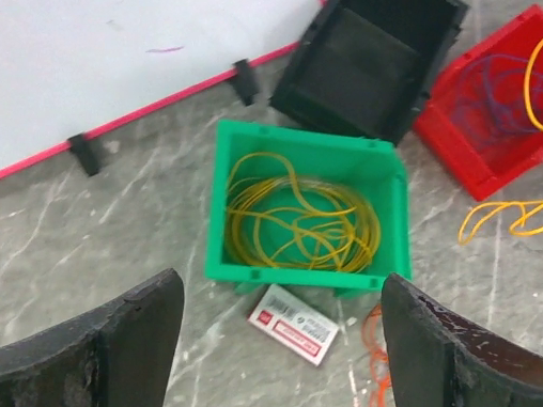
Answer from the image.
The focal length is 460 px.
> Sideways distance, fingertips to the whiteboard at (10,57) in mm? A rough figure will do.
204 to the left
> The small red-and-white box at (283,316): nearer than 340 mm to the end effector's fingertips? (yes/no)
Yes
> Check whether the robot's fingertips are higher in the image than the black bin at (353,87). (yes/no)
No
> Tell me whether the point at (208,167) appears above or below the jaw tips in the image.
Above
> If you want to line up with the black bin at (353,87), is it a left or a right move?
right
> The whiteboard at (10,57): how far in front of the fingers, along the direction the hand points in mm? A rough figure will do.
216
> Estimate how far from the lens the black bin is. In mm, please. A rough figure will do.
480
